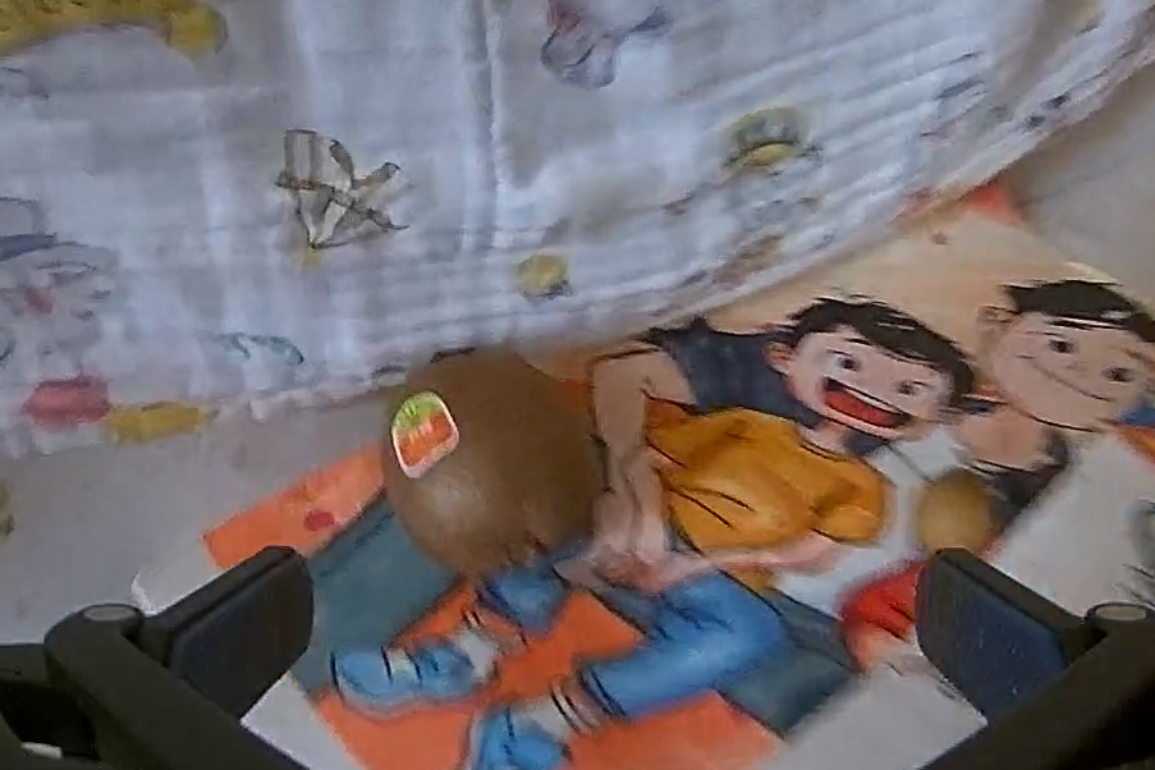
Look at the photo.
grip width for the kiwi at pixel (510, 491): 5.8cm
